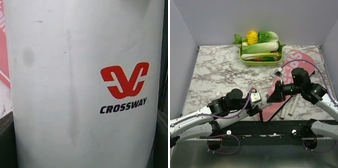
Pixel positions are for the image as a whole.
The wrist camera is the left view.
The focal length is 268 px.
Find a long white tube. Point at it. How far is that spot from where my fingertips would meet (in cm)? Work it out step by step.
Where the fingertips would meet: at (88, 115), depth ≈ 14.9 cm
Long white tube: at (84, 84), depth ≈ 8.7 cm
Forward = object depth - fingertip depth = 8.7 - 14.9 = -6.2 cm
Right of the fingertips ≈ 0.1 cm
Down from the fingertips ≈ -1.7 cm
Straight-line distance = √(forward² + right² + down²) = √((-6.2)² + 0.1² + (-1.7)²) = 6.4 cm
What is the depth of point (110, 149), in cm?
9.5
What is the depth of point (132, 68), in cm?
9.1
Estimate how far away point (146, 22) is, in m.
0.09
